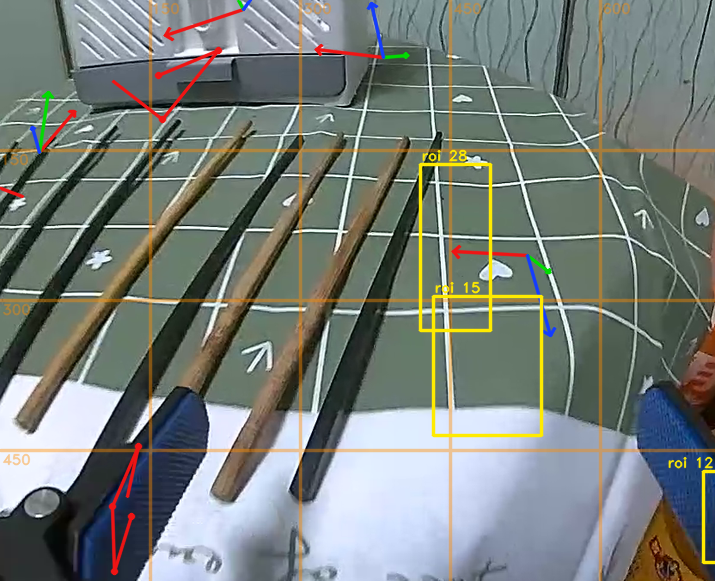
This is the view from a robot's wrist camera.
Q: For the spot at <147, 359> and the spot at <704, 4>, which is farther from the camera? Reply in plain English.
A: Between the spot at <147, 359> and the spot at <704, 4>, the more distant from the lens is the spot at <704, 4>.
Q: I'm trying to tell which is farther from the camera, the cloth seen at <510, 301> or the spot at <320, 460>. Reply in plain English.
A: In this photo, of the cloth seen at <510, 301> and the spot at <320, 460>, the more distant one is the cloth seen at <510, 301>.
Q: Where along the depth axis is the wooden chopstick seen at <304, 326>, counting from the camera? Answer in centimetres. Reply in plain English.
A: Relative to the camera, the wooden chopstick seen at <304, 326> sits at a depth of 21.0cm.
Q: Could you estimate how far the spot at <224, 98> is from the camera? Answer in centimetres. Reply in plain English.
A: From the lens, the spot at <224, 98> is about 36.9cm away.
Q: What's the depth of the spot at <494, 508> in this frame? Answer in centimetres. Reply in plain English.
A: The spot at <494, 508> is at a depth of 15.9cm.
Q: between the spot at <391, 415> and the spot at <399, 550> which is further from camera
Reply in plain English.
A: Of the spot at <391, 415> and the spot at <399, 550>, the more distant from the viewpoint is the spot at <391, 415>.
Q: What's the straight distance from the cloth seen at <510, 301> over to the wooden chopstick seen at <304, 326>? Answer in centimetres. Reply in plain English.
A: The vector from the cloth seen at <510, 301> to the wooden chopstick seen at <304, 326> has a length of 8.6cm.
